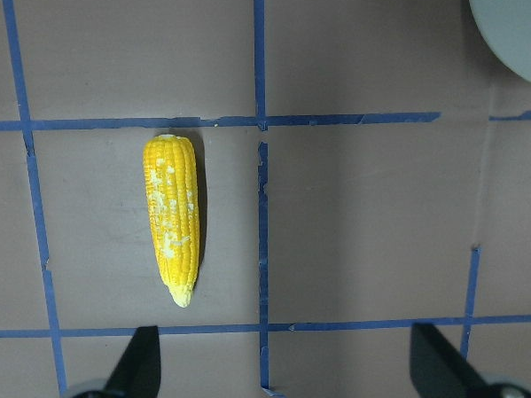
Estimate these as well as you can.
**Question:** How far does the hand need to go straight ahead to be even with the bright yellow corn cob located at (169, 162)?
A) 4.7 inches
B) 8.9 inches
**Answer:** B)

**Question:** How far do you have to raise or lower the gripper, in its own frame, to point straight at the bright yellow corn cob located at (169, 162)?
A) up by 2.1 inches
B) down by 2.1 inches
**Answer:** A)

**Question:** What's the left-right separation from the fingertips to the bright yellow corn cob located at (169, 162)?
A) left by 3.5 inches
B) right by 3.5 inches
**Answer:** A)

